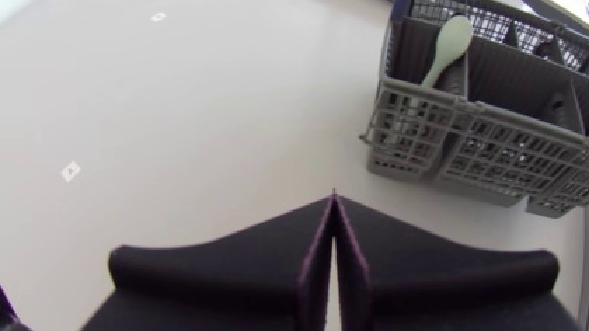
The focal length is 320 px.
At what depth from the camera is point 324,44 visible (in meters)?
0.37

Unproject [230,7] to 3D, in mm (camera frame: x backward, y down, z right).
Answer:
(-387, -209, -92)

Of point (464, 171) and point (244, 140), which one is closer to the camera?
point (464, 171)

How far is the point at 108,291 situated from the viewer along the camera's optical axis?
19.7 cm

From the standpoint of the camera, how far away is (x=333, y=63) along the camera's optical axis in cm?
35.2

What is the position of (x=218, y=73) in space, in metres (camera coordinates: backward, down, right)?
(-0.320, -0.095, -0.083)

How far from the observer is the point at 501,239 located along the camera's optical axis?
258 millimetres

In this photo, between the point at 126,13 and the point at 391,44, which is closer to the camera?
the point at 391,44

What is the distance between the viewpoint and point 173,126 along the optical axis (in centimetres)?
27.9

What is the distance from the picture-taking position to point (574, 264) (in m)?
0.24

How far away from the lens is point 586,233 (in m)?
0.26

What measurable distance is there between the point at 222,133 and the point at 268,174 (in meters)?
0.06

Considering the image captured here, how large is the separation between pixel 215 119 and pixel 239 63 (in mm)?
81

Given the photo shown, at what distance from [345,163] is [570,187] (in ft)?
0.70

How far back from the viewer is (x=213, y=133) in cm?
28.1

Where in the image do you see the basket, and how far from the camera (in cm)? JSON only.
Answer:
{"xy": [501, 135], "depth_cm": 19.7}

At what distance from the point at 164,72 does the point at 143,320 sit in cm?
32.0

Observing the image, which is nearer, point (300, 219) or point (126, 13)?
point (300, 219)
